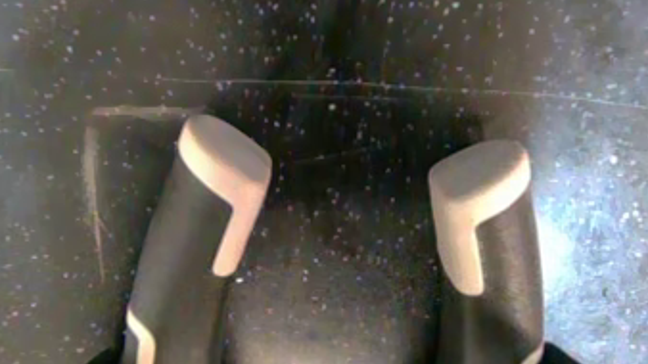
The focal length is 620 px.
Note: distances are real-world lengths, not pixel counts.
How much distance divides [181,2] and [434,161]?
0.134 ft

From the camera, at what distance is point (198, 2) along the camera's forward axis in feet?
0.262

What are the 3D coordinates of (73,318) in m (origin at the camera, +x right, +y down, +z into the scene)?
(-0.038, 0.021, 0.093)

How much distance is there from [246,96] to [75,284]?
3.8 centimetres

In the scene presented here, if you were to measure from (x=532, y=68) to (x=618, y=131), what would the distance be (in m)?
0.016

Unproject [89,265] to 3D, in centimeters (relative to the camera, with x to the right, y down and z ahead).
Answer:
(-3.4, 1.2, 9.1)

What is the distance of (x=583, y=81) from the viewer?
3.38 inches

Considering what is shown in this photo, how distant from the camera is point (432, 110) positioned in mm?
86

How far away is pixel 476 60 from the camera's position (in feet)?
0.277

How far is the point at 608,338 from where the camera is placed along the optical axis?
9.9cm

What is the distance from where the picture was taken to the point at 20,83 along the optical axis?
0.082 meters

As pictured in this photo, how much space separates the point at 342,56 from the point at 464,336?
0.132ft

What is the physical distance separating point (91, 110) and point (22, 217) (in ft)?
0.063

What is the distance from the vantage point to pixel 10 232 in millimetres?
89

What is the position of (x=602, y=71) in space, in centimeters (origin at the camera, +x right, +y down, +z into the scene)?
(3.8, -1.5, 8.6)

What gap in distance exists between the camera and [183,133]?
0.266ft

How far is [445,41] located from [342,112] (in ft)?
0.055

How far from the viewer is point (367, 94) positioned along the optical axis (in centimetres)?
8.5
